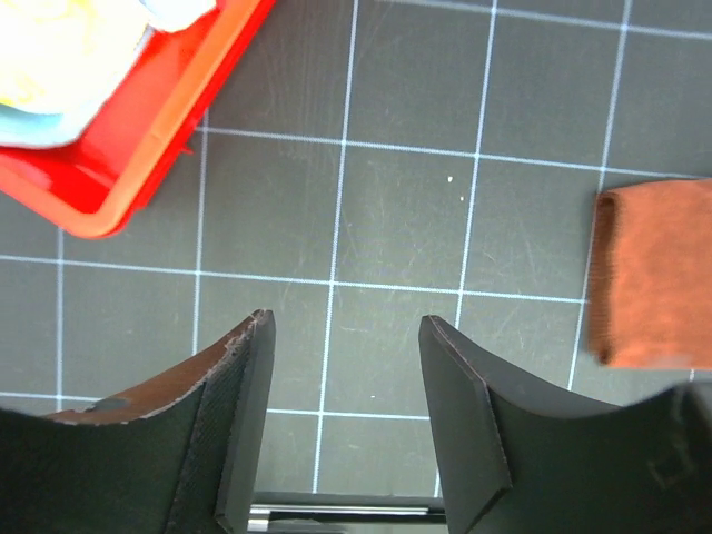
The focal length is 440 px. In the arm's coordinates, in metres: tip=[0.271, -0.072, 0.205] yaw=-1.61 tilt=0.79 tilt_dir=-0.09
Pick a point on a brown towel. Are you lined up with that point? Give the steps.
Brown towel: at (651, 260)
Where the gripper would land if lowered straight down: (335, 270)
Error right in the image ≈ 0.251 m
Error up in the image ≈ 0.008 m
Image right, in the arm's axes = (cos(yaw), sin(yaw)) = (cos(-1.61), sin(-1.61)) = (-0.039, -0.999)
Image up, in the arm's axes = (-sin(yaw), cos(yaw)) = (0.999, -0.039)
Move = error right × image right + error up × image up = 0.251 × (-0.039, -0.999) + 0.008 × (0.999, -0.039) = (-0.002, -0.251) m
Target = tip + move = (0.271, -0.072) + (-0.002, -0.251) = (0.269, -0.323) m
Length of the move = √((-0.002)² + (-0.251)²) = 0.251 m
Lined up (within 0.02 m)? 0.251 ≥ 0.02, so no
